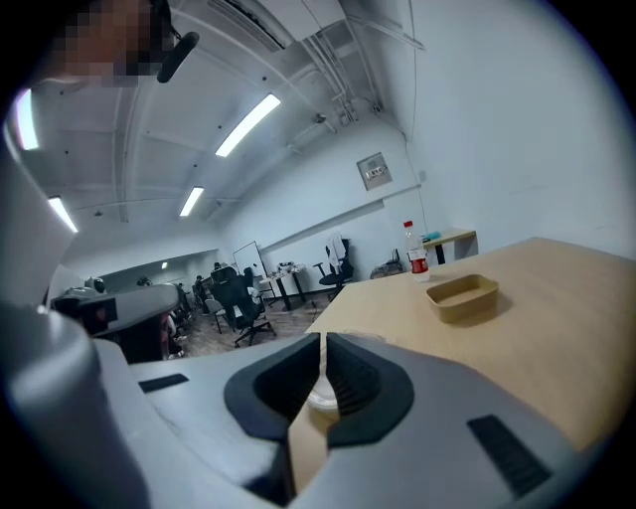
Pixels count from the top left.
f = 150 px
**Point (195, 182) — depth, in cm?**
262.2 cm

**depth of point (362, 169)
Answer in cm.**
233.8 cm

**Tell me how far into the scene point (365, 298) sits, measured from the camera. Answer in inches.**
22.4 in

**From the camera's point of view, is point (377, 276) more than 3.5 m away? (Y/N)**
N

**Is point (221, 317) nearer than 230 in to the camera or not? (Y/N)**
Y

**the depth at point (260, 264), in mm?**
3706 mm

